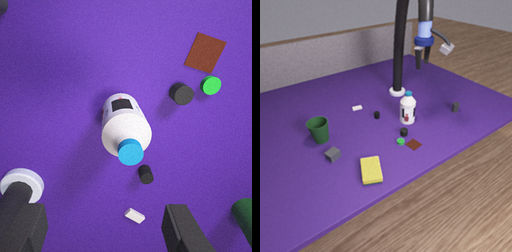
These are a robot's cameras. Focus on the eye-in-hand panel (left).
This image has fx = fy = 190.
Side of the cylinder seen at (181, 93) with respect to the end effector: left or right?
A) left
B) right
B
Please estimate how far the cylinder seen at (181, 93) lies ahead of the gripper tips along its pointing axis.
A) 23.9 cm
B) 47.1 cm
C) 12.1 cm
A
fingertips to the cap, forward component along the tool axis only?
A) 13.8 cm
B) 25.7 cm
B
